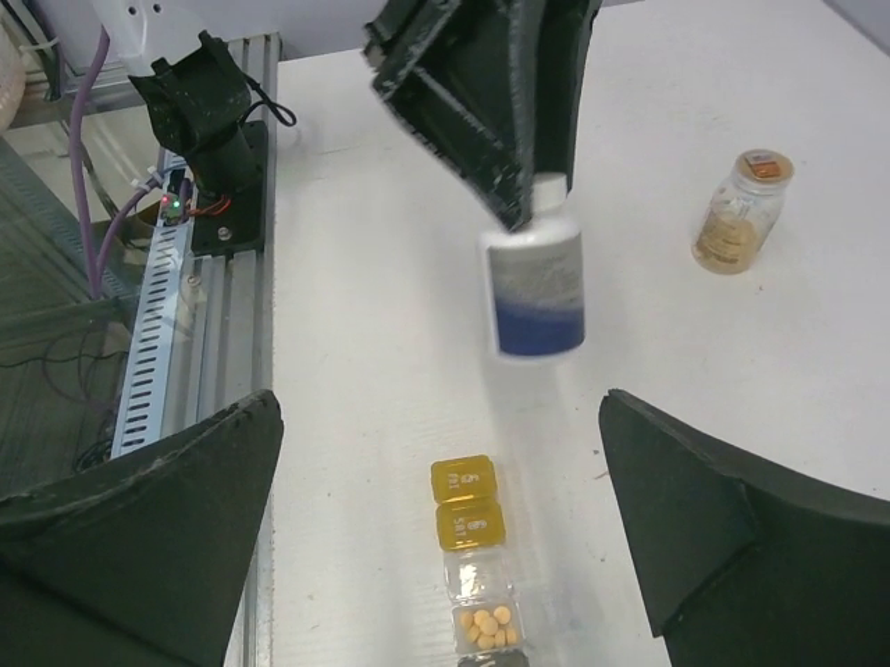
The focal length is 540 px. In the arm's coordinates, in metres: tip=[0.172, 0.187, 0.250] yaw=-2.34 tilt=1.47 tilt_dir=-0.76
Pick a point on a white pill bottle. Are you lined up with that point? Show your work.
White pill bottle: at (533, 264)
Where the gripper would land if it went straight down: (474, 565)
Error right in the picture ≈ 0.036 m
Error up in the picture ≈ 0.096 m
Picture right, in the arm's axes = (cos(yaw), sin(yaw)) = (cos(-2.34), sin(-2.34)) = (-0.696, -0.718)
Picture up, in the arm's axes = (-sin(yaw), cos(yaw)) = (0.718, -0.696)
Move = error right · picture right + error up · picture up = 0.036 · (-0.696, -0.718) + 0.096 · (0.718, -0.696) = (0.044, -0.093) m
Goal = tip + move = (0.172, 0.187) + (0.044, -0.093) = (0.216, 0.094) m
Length of the move = √(0.044² + (-0.093)²) = 0.103 m
Lined up (within 0.02 m)? 0.103 ≥ 0.02, so no
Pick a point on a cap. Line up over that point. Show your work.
Cap: at (551, 186)
Where the gripper would land if it went straight down: (474, 565)
Error right in the picture ≈ 0.046 m
Error up in the picture ≈ 0.124 m
Picture right, in the arm's axes = (cos(yaw), sin(yaw)) = (cos(-2.34), sin(-2.34)) = (-0.696, -0.718)
Picture up, in the arm's axes = (-sin(yaw), cos(yaw)) = (0.718, -0.696)
Move = error right · picture right + error up · picture up = 0.046 · (-0.696, -0.718) + 0.124 · (0.718, -0.696) = (0.057, -0.119) m
Goal = tip + move = (0.172, 0.187) + (0.057, -0.119) = (0.229, 0.068) m
Length of the move = √(0.057² + (-0.119)²) = 0.132 m
Lined up to begin with (within 0.02 m)? 0.132 ≥ 0.02, so no
